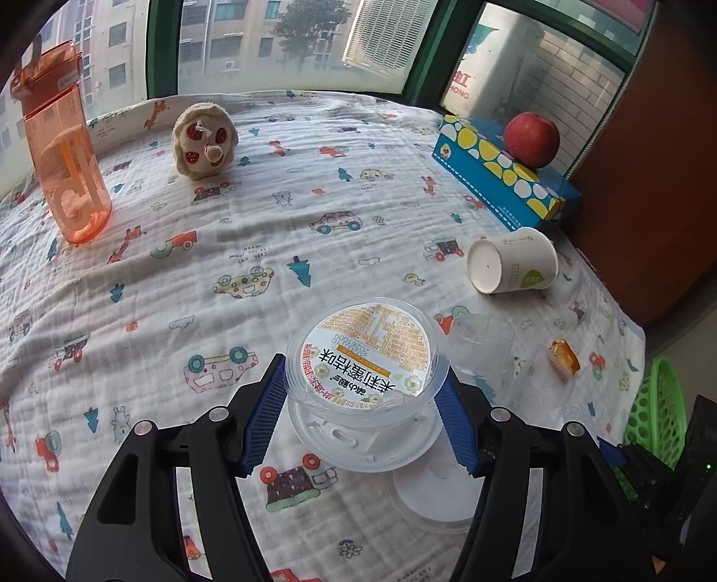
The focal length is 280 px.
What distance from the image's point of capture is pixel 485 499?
0.045m

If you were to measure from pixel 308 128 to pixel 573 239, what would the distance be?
1.642 ft

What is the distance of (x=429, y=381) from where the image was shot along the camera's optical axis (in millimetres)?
104

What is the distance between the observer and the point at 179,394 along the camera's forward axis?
0.473ft

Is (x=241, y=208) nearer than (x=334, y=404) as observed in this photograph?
No

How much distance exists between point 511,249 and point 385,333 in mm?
178

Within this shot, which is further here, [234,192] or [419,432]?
[234,192]

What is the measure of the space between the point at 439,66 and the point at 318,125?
423 mm

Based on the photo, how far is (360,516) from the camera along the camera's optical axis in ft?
0.421

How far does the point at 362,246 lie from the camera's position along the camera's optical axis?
0.851 ft

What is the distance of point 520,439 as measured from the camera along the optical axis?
6.0cm

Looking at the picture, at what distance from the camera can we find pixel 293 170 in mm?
307

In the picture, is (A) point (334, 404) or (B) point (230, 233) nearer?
(A) point (334, 404)

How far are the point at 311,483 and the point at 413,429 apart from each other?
0.239 ft

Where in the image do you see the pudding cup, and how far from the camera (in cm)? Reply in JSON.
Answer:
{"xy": [366, 358], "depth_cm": 11.5}

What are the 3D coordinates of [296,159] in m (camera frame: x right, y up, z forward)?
(-0.083, 0.168, 0.324)

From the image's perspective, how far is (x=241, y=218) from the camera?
239mm

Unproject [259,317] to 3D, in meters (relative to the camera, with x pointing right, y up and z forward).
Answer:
(-0.074, -0.020, 0.193)
